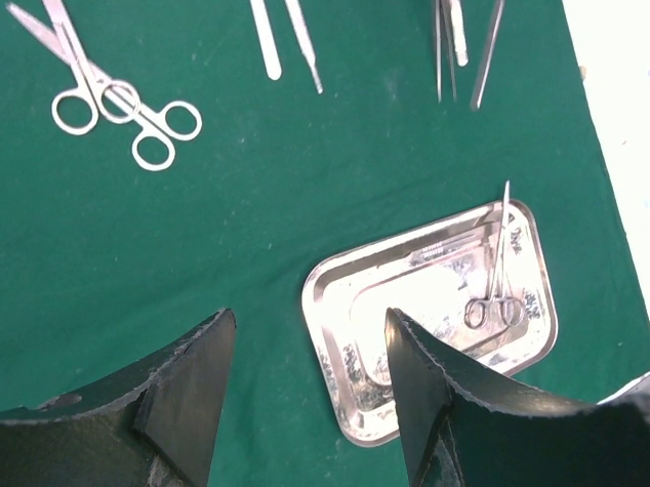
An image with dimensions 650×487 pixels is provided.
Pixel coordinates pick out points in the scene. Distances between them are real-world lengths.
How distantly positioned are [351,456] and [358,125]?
281 mm

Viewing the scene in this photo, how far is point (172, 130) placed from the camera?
0.960 ft

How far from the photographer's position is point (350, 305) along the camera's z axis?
335 mm

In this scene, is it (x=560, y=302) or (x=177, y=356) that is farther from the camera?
(x=560, y=302)

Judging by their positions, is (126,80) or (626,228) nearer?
(126,80)

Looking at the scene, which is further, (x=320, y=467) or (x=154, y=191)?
(x=320, y=467)

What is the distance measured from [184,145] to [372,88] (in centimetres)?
16.4

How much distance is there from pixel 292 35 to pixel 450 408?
0.321 metres

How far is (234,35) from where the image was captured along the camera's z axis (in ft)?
1.006

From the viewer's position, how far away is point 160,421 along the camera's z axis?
8.0 centimetres

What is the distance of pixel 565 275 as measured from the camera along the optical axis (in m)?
0.413

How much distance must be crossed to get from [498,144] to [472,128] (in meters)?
0.034

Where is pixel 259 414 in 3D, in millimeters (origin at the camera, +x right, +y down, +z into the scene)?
(-51, 134, 311)

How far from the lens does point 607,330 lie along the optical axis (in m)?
0.433

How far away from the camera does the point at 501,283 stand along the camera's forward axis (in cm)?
38.5

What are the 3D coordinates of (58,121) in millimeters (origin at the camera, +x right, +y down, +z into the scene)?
(-178, -82, 269)

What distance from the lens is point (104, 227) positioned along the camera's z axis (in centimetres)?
27.8
